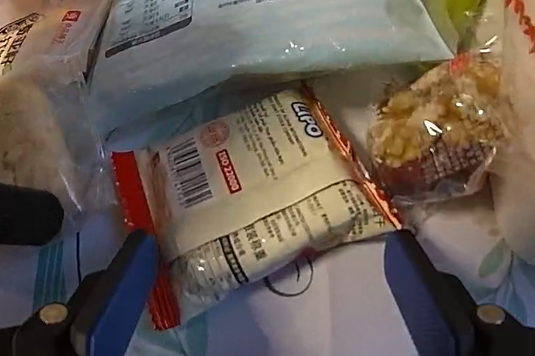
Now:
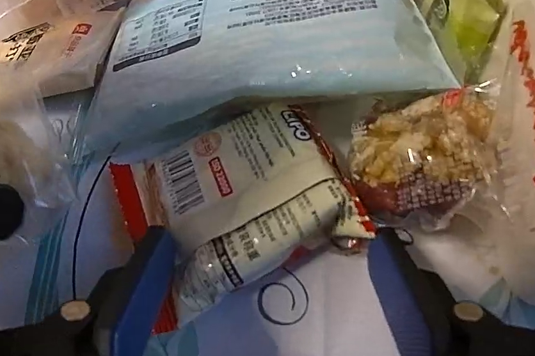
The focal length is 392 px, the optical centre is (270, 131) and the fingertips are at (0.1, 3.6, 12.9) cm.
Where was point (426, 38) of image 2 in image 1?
[417, 8]
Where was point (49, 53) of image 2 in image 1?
[40, 42]
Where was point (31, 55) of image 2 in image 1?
[21, 46]
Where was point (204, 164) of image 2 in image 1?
[211, 156]
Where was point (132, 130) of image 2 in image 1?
[127, 115]
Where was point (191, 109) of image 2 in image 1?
[187, 90]
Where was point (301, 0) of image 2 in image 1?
out of view
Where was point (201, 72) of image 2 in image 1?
[194, 53]
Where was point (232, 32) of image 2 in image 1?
[223, 11]
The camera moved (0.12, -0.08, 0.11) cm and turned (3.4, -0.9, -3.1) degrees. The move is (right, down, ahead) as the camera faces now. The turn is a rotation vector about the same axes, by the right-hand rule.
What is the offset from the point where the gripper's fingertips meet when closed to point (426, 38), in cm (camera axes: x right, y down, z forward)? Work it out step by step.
Same point in image 1: (417, 8)
Lens distortion: too large to triangulate
Depth ≈ 13.2 cm
Right of the camera ≈ 5.7 cm
Down from the camera ≈ -3.4 cm
Offset = (right, down, depth) - fingertips = (5.7, -3.4, 13.2) - (0.1, 3.6, 12.9) = (5.6, -7.0, 0.3) cm
Between the fingers? no
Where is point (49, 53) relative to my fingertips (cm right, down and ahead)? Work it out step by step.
Same point in image 1: (40, 42)
Lens distortion: too large to triangulate
Depth ≈ 17.1 cm
Right of the camera ≈ -11.1 cm
Down from the camera ≈ -3.9 cm
Offset = (right, down, depth) - fingertips = (-11.1, -3.9, 17.1) - (0.1, 3.6, 12.9) = (-11.2, -7.5, 4.2) cm
Between the fingers? no
